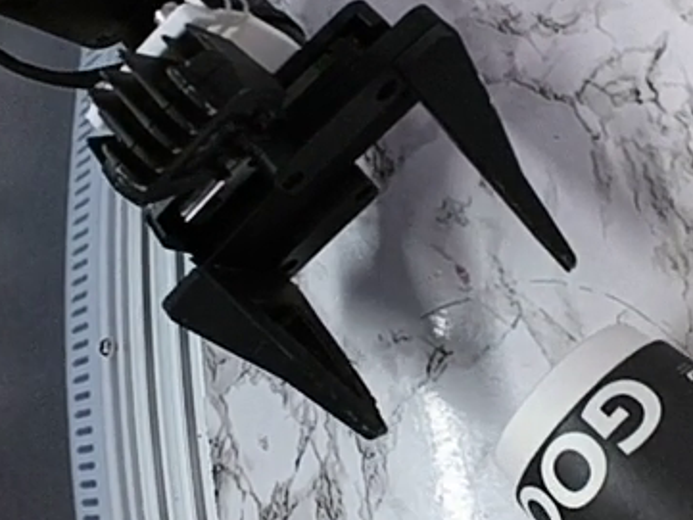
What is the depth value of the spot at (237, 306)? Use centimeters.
20.2 centimeters

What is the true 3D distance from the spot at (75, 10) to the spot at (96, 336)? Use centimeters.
23.8 centimeters

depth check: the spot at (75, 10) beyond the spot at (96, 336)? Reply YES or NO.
NO

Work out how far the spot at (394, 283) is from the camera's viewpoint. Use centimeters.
27.8 centimeters

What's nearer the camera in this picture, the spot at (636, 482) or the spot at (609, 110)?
the spot at (636, 482)

